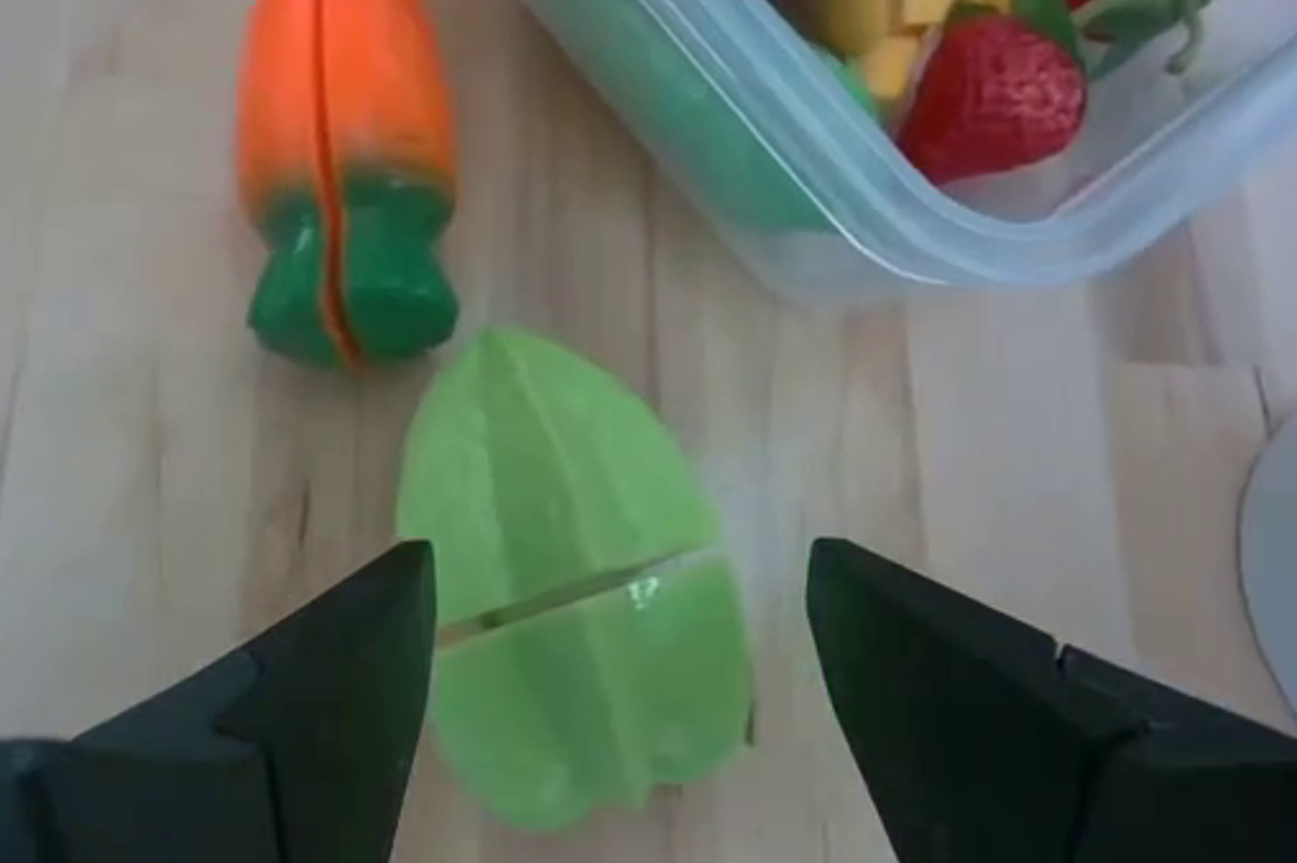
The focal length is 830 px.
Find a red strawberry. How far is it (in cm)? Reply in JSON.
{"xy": [997, 113], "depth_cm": 16.1}
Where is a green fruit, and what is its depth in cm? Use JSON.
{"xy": [588, 708], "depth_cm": 12.0}
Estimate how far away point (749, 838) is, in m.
0.15
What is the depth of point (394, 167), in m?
0.13
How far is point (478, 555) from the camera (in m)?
0.12
